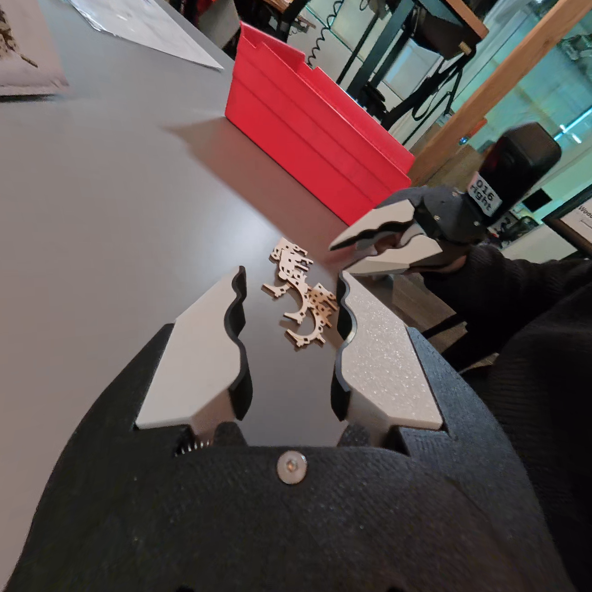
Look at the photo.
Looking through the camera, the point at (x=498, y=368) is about 255 mm away.
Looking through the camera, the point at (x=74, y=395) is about 118 mm away.
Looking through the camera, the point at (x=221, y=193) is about 265 mm away.
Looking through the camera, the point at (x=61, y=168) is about 181 mm away.
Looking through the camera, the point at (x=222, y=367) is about 76 mm away.
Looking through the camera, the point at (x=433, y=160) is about 2377 mm away.
